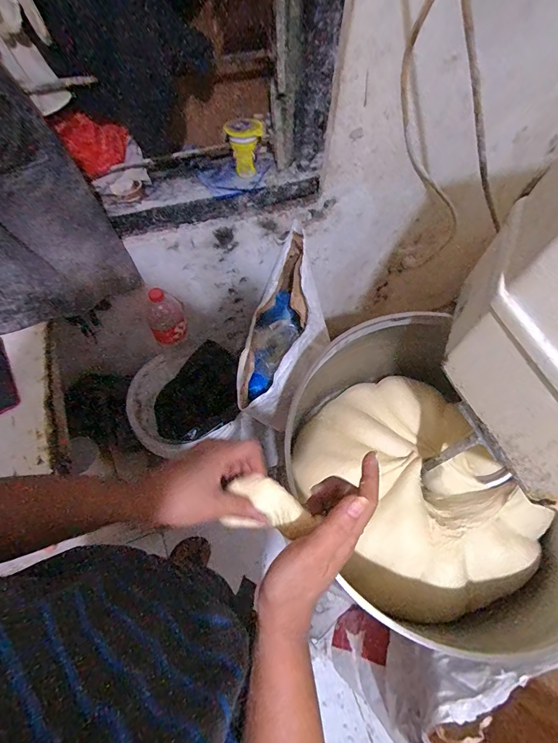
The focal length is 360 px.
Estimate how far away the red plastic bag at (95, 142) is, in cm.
65.3
